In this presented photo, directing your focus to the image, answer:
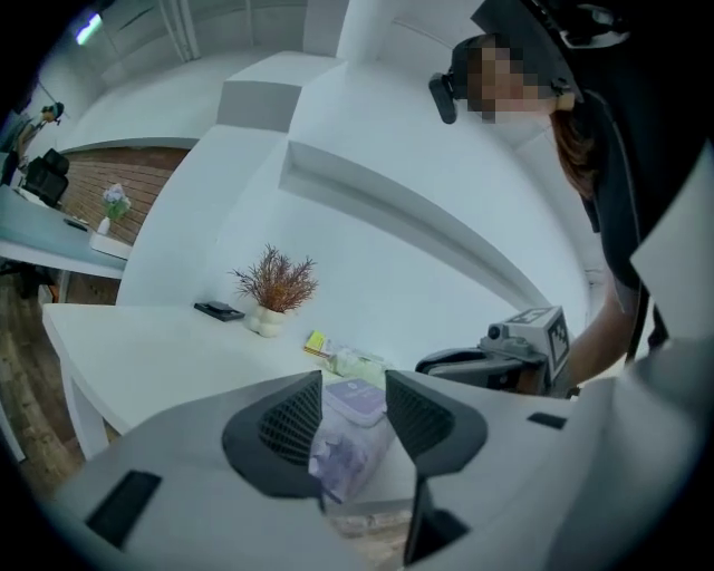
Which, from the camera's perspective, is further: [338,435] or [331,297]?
[331,297]

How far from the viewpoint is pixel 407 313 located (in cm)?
76.4

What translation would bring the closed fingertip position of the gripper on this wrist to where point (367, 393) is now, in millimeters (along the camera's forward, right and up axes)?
(65, 4, -68)

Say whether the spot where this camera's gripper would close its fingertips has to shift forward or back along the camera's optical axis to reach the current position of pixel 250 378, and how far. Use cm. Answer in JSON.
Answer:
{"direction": "forward", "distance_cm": 10.9}

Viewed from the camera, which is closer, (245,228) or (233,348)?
(233,348)

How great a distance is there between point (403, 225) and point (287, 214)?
53.4 centimetres

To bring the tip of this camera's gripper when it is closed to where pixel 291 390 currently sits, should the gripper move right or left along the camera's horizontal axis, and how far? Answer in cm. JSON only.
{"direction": "left", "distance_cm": 4.5}

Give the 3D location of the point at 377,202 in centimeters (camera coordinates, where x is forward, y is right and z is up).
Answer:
(75.0, 9.7, 40.6)

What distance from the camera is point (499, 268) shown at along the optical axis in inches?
34.56

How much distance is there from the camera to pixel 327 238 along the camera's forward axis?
694 mm

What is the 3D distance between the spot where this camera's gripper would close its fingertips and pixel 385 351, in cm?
67.5

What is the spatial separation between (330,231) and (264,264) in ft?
1.146

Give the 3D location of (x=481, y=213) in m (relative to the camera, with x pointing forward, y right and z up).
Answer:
(0.715, 0.641, 0.382)

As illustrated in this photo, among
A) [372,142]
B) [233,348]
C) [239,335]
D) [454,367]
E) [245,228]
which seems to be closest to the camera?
[454,367]

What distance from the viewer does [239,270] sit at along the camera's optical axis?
0.592 m

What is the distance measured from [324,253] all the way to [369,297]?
0.269m

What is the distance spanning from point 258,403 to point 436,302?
0.865 meters

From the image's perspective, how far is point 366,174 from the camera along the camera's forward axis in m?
0.624

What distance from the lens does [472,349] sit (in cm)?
19.4

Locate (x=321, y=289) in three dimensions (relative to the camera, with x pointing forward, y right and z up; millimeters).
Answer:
(682, -145, -9)

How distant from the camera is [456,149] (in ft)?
2.366

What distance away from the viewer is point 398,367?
0.739 meters

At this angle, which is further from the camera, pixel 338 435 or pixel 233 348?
pixel 233 348

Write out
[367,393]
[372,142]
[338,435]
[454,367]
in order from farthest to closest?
[372,142] > [367,393] > [454,367] > [338,435]

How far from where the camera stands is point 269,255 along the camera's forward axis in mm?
422

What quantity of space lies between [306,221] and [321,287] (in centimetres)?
29.1

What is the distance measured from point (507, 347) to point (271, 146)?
2.753ft
